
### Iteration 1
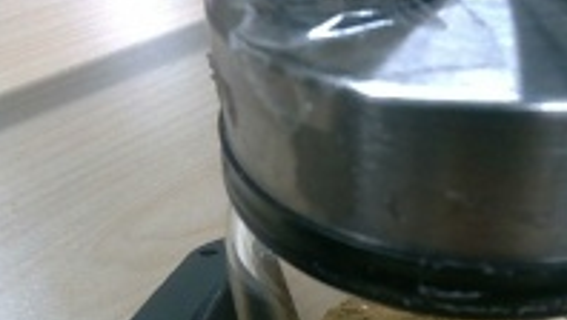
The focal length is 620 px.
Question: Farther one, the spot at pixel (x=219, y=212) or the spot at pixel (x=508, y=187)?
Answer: The spot at pixel (x=219, y=212), I'd say.

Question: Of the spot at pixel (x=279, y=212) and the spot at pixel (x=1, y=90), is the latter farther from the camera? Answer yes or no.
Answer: yes


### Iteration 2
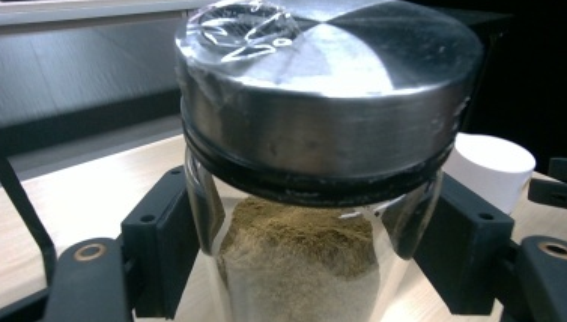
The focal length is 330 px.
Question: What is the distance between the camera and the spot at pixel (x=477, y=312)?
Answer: Maybe 7.9 cm.

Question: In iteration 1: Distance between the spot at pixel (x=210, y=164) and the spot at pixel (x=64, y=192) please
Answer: Roughly 6.3 cm.


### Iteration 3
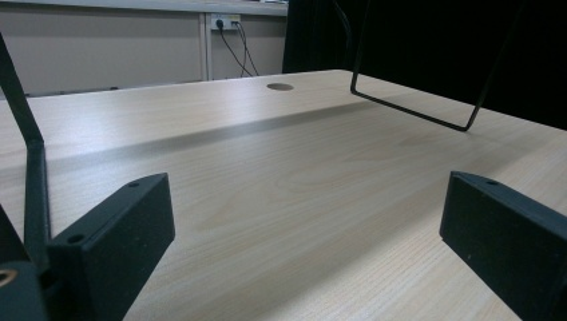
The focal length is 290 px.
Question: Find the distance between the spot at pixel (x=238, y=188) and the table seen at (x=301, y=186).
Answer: I get 5.5 cm.

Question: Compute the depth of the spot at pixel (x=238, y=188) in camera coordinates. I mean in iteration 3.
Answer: I'd estimate 24.9 cm.

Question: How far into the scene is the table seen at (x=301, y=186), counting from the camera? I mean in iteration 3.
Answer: Close to 25.9 cm.

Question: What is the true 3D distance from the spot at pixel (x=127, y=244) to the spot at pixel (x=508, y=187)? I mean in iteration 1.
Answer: roughly 22.5 cm

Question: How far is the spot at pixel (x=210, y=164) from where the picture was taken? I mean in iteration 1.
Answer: Roughly 30.3 cm.

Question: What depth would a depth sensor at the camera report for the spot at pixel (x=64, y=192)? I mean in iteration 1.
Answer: Maybe 29.4 cm.

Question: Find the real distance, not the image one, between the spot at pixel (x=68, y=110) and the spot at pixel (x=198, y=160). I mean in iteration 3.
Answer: Approximately 22.9 cm.

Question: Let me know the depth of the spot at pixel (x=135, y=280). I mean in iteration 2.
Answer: That's 7.0 cm.

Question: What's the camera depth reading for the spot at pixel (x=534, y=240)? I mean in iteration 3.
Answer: 6.6 cm, roughly.

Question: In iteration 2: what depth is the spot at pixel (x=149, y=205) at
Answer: Maybe 7.6 cm.

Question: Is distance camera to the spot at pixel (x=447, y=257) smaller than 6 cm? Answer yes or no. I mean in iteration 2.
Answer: no

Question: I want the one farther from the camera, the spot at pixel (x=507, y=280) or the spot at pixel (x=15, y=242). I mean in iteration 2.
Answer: The spot at pixel (x=15, y=242) sits farther back.

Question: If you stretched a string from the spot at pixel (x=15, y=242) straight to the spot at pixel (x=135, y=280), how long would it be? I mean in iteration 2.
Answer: It's about 43.0 cm.

